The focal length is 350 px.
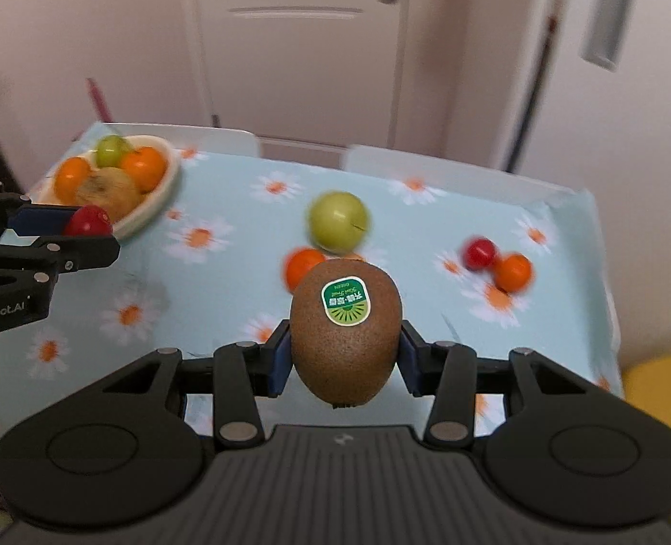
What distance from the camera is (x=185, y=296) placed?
295 mm

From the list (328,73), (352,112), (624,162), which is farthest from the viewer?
(352,112)

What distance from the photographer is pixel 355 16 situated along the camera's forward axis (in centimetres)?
94.1

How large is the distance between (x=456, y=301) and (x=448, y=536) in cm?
27.5

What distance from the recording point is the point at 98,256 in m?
0.16

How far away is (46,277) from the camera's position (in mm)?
111

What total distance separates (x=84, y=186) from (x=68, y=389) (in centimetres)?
19.2

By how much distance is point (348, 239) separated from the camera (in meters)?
0.30

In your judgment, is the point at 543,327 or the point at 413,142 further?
the point at 413,142

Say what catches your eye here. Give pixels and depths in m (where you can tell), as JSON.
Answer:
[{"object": "cream bowl", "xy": [164, 192], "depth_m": 0.338}, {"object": "small red fruit", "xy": [479, 253], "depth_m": 0.301}, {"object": "green apple", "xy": [337, 222], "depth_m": 0.295}, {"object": "yellow stool", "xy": [660, 389]}, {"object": "daisy-print tablecloth", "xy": [222, 283], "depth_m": 0.304}, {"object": "brown kiwi", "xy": [346, 337], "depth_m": 0.121}]

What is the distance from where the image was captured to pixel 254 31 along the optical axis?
105.5 cm

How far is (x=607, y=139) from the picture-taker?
1.081 feet

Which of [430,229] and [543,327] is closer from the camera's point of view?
[543,327]

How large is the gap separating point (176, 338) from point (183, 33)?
1.33 meters

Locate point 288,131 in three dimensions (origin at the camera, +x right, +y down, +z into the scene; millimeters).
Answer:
(-193, -570, 1378)

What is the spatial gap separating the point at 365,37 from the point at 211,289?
1067 mm

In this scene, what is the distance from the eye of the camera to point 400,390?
24.9 cm

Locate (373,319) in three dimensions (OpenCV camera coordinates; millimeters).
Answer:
(13, 16, 124)
